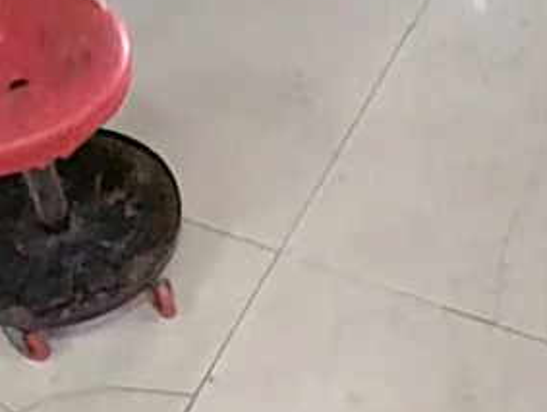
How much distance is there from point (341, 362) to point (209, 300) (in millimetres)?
232

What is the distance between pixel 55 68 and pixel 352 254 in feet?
1.875

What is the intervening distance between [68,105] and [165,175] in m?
0.377

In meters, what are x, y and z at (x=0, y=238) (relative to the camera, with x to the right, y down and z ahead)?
(-0.394, 0.048, 1.591)

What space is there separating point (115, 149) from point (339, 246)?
38.7 centimetres

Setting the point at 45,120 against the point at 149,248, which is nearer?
the point at 45,120

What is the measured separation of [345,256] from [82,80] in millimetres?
541

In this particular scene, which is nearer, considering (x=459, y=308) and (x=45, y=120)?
(x=45, y=120)

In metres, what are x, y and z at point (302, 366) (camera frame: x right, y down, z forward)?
(0.042, 0.231, 1.545)

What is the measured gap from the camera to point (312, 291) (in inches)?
65.19

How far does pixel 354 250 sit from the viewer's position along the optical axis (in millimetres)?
1691

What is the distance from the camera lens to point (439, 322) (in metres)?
1.593

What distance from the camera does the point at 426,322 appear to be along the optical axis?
1.593 m

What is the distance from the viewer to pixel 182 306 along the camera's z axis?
1635 mm

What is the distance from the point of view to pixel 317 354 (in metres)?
1.556

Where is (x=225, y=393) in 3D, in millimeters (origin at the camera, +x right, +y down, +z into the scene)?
(-68, 267, 1533)

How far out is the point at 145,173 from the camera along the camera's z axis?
1.679 meters

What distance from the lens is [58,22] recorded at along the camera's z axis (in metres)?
1.374

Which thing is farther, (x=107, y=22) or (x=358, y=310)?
(x=358, y=310)

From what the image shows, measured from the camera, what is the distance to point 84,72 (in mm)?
1339
